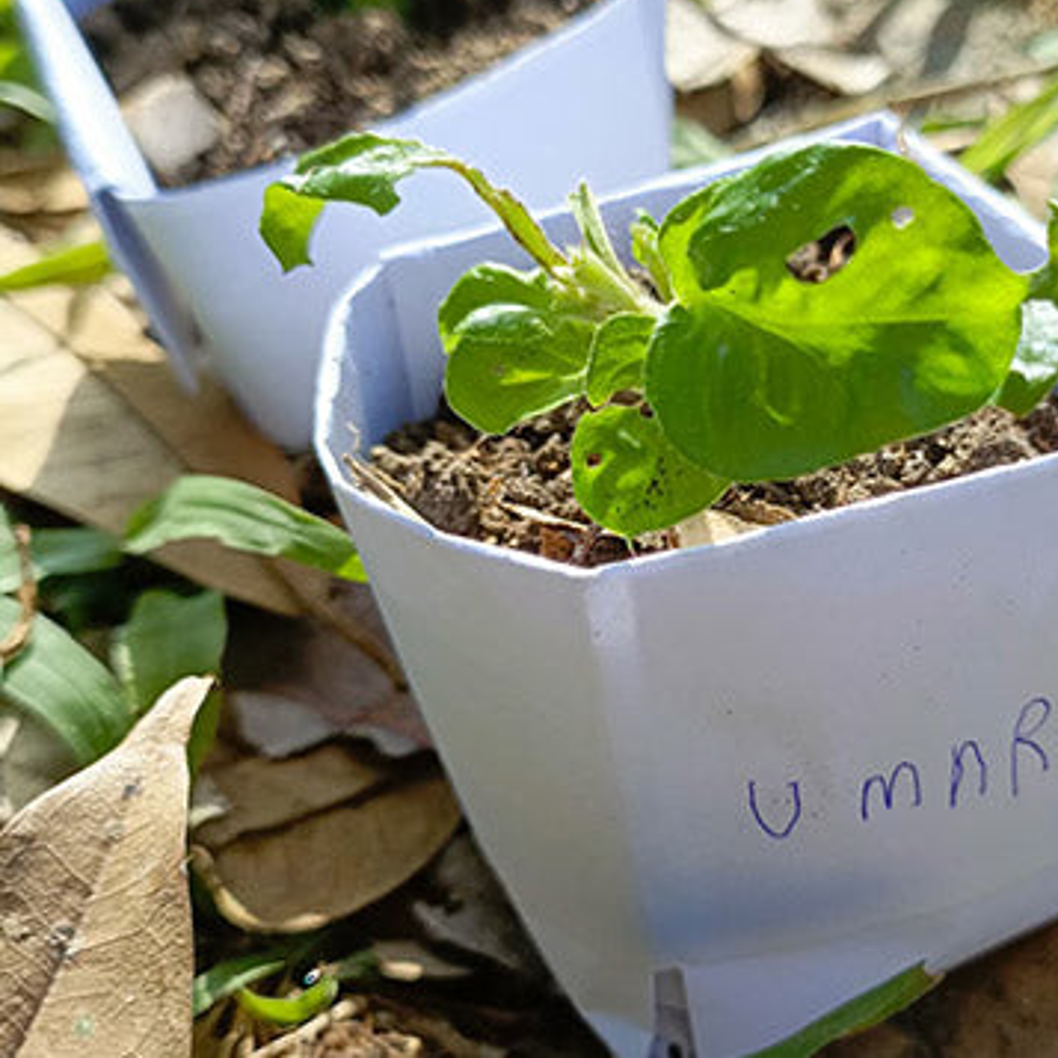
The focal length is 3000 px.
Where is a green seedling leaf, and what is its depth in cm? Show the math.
Position in the image: (834, 330)
Endpoints: (647, 377), (994, 256)
Size in the image = √((994 - 647)² + (377 - 256)²) = 367 px
True size ≈ 3.2 cm
Depth = focal length · true size / size in the image = 3000 · 3.2 / 367 = 26.2 cm
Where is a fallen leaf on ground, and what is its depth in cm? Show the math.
Position in the image: (318, 837)
Endpoints: (200, 866), (454, 801)
Size in the image = √((454 - 200)² + (866 - 801)²) = 262 px
True size ≈ 2.8 cm
Depth = focal length · true size / size in the image = 3000 · 2.8 / 262 = 32.1 cm
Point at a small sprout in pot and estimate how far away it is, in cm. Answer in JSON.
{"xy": [736, 318], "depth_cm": 26.1}
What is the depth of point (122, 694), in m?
0.325
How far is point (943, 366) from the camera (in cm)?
26.0
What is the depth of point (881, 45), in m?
0.442
